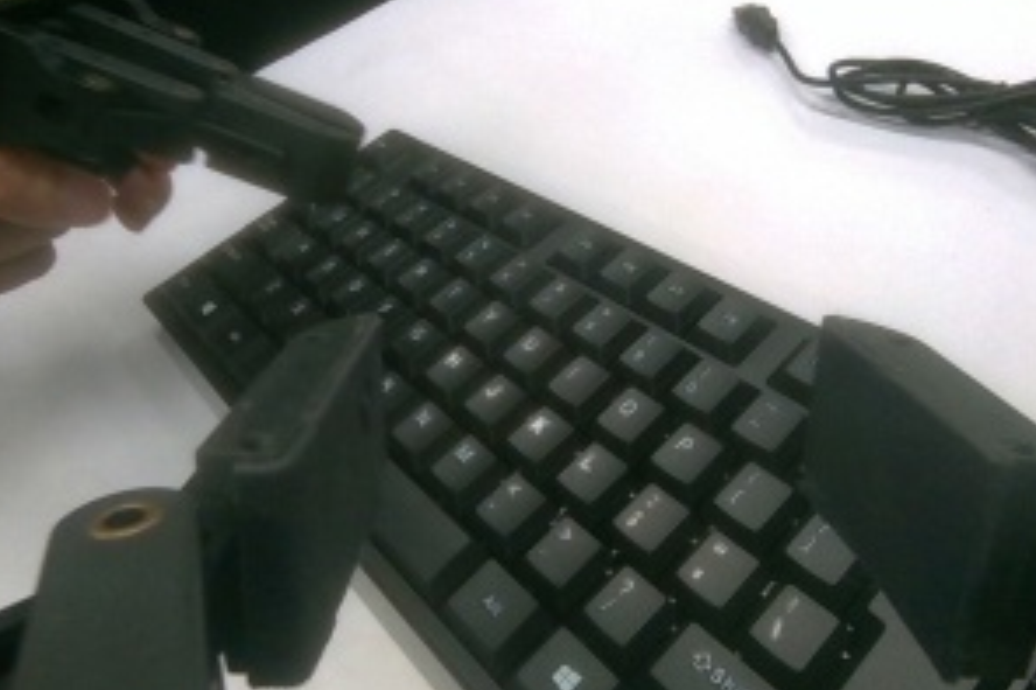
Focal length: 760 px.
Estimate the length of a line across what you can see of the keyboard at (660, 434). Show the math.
Real span ≈ 12.6 cm
Edges: (422, 633), (798, 319)
Span in the image = sqrt((798 - 422)^2 + (633 - 319)^2) = 490 px
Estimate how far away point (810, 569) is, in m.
0.158
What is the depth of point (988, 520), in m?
0.068
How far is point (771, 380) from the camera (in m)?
0.196
